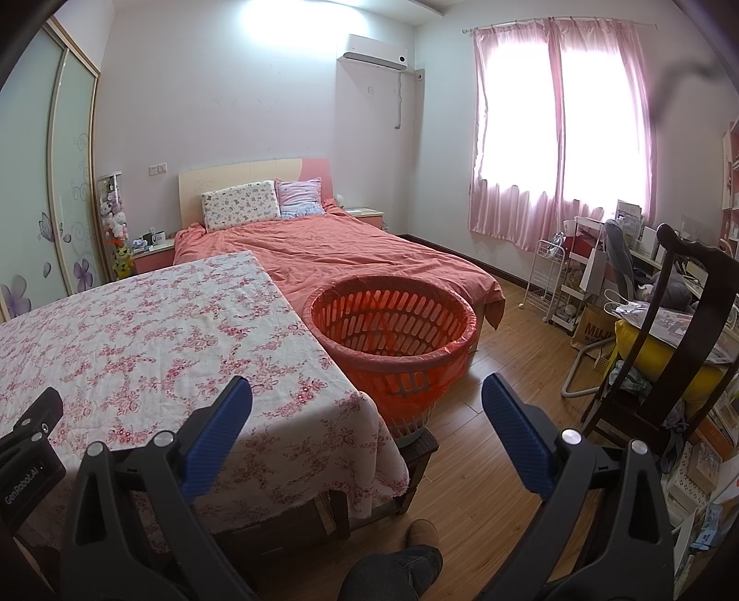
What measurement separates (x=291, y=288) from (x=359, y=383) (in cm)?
79.9

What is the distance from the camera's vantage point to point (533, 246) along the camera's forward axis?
2116 millimetres

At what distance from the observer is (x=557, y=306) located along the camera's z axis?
5.865ft

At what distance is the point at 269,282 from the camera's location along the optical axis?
1.682ft

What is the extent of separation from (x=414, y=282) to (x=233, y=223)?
6.715 feet

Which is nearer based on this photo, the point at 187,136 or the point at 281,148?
the point at 187,136

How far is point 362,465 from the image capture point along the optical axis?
28.6 centimetres

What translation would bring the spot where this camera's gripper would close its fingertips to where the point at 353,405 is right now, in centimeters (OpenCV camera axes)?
(-1.5, 6.6, 14.0)

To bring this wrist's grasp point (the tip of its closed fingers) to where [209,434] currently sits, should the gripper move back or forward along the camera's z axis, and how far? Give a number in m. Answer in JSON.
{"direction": "back", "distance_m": 0.056}

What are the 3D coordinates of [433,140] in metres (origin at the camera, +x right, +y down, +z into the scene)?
(0.757, -1.862, 2.840)

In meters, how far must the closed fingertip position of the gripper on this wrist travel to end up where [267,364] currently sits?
0.215

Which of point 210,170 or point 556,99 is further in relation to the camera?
point 210,170

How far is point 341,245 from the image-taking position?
168.7 cm

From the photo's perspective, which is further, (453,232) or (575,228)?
(453,232)

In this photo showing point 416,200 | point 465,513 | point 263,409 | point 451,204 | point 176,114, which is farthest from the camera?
point 416,200

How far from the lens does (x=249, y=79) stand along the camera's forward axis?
1.886m

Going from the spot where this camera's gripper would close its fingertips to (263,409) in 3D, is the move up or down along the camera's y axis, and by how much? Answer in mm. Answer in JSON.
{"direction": "down", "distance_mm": 66}

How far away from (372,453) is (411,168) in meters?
3.518

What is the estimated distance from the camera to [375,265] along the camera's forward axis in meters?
1.354

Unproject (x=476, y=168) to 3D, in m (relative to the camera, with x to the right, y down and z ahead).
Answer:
(1.067, -1.305, 2.421)

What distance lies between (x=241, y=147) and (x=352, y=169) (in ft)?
4.002

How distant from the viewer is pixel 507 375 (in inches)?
53.03

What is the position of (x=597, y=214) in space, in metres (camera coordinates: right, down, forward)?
(1.759, -0.670, 1.564)

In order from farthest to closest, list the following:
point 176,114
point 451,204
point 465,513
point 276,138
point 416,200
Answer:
point 416,200 → point 451,204 → point 276,138 → point 176,114 → point 465,513

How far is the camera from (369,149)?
287.7 centimetres

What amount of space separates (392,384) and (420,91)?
3628 mm

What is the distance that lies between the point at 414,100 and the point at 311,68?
1375 millimetres
